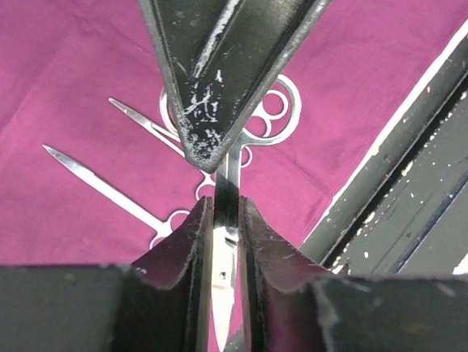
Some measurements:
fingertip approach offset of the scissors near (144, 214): 90 mm
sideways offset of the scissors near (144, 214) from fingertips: Left by 76 mm
